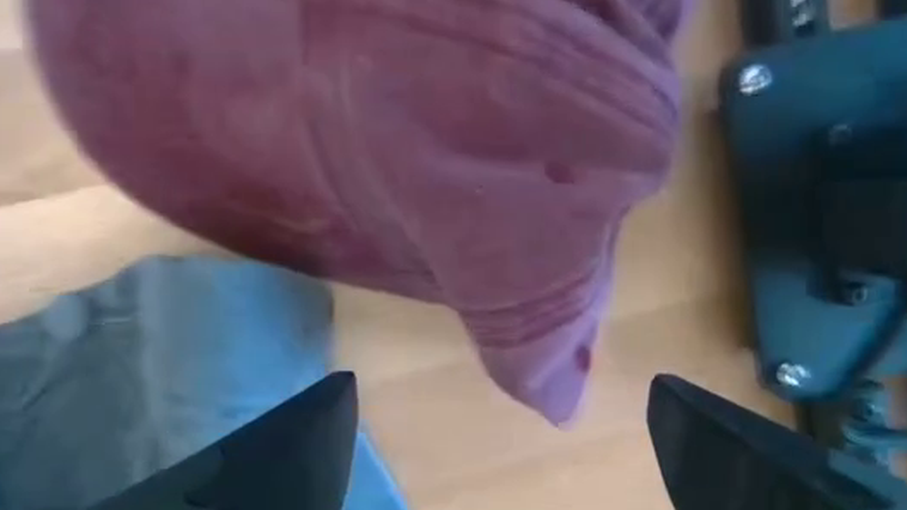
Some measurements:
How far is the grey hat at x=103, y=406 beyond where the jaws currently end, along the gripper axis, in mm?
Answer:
77 millimeters
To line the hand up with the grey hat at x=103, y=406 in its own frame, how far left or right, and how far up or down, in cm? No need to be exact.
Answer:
Left: 14 centimeters; down: 5 centimeters
